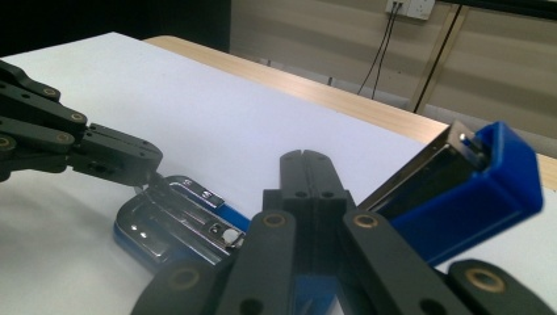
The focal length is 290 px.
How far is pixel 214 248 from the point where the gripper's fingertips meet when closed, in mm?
65

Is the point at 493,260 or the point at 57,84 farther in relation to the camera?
the point at 57,84

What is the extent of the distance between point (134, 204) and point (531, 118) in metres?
1.462

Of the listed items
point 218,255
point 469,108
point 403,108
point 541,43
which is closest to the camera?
point 218,255

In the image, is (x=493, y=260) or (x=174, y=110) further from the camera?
(x=174, y=110)

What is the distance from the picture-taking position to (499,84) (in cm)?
112.8

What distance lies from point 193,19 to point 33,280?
1049 millimetres

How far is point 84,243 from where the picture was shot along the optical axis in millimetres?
168

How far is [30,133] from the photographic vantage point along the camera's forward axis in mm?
126

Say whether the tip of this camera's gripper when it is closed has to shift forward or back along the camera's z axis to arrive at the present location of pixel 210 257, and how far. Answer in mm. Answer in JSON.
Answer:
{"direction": "forward", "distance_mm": 32}

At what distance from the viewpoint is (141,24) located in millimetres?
857

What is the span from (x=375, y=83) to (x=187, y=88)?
118.8cm

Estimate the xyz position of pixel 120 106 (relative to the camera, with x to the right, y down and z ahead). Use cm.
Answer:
(-16.0, -5.1, 28.9)

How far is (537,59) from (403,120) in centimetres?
109.5

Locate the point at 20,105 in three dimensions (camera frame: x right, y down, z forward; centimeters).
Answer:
(-12.7, -2.5, 14.0)

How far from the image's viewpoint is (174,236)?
0.154 m

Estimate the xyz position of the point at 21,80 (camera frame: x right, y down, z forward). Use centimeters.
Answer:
(-13.4, -4.0, 14.8)

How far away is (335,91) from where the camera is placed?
15.85 inches

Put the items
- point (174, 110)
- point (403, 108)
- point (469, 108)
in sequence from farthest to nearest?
point (403, 108), point (469, 108), point (174, 110)

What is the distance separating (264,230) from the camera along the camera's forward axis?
0.210 feet

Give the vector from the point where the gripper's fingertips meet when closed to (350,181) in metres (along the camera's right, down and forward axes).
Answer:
(0.049, 0.013, 0.115)

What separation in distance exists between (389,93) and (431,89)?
0.176 meters

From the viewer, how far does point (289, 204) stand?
2.92 inches

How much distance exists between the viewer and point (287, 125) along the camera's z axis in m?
0.284

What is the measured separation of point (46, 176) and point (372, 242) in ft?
0.788

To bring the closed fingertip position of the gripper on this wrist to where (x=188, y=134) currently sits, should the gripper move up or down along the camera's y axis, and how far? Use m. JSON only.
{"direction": "up", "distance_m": 0.027}

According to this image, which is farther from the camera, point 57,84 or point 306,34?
point 306,34
